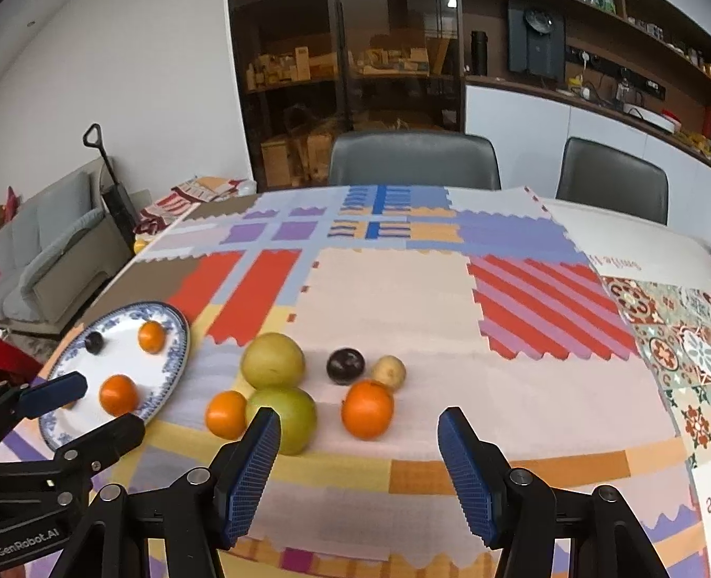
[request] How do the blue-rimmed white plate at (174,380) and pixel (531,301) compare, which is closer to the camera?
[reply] The closer one is the blue-rimmed white plate at (174,380).
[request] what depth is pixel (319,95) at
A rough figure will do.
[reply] Its depth is about 116 centimetres.
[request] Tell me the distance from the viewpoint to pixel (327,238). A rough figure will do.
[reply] I'd say 45 centimetres.
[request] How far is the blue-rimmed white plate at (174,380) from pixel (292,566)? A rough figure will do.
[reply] Around 18 centimetres, point to point.
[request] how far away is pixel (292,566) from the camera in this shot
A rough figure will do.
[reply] Approximately 14 centimetres.
